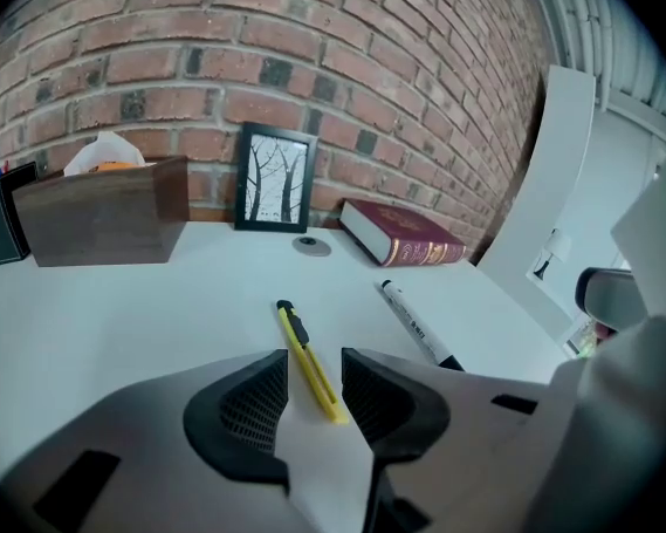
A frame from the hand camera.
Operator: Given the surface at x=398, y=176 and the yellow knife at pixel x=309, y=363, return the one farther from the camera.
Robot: The surface at x=398, y=176, it's more distant.
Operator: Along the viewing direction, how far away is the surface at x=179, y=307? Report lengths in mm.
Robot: Around 112 millimeters.
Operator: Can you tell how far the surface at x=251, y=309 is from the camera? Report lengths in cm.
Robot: Looks like 14 centimeters.
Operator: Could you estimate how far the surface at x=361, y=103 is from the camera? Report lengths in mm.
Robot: The depth is 231 millimeters.
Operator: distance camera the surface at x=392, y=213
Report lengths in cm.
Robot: Approximately 32 centimeters.
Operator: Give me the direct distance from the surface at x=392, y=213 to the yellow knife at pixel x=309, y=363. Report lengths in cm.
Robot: Around 30 centimeters.
